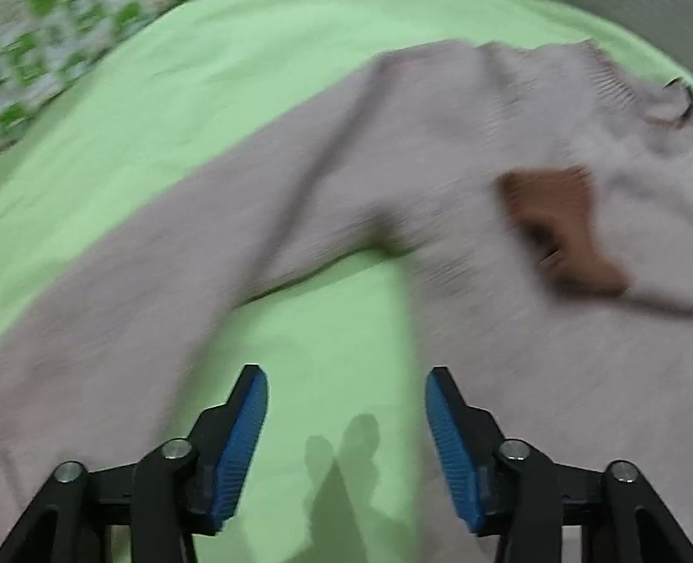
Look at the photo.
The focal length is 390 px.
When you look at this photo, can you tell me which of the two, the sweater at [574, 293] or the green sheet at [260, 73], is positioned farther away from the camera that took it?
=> the green sheet
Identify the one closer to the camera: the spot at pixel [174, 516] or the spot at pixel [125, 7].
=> the spot at pixel [174, 516]
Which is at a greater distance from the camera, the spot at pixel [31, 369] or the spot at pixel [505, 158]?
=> the spot at pixel [505, 158]
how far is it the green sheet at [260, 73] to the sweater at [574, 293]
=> 24.2 cm
